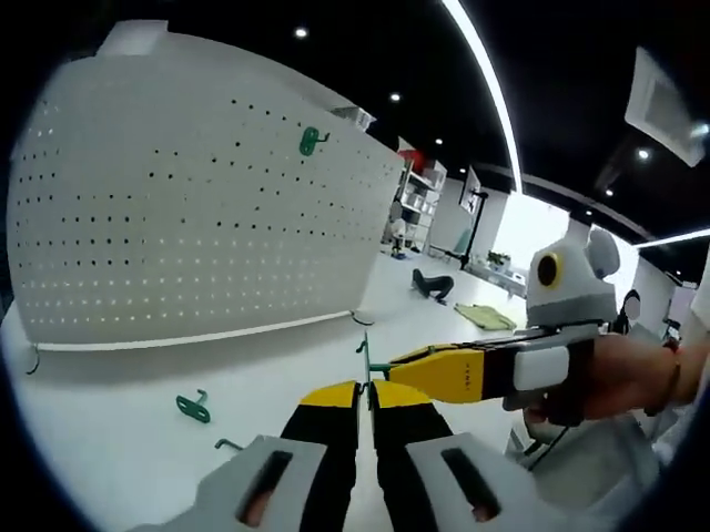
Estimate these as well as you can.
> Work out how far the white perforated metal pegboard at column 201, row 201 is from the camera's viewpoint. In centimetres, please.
22.8 centimetres
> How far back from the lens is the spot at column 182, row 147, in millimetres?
181 millimetres
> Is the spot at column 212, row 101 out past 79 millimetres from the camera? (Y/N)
Y
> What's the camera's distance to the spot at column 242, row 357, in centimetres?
29.5 centimetres
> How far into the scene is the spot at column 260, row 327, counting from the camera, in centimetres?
37.9 centimetres
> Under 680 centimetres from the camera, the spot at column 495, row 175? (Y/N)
Y
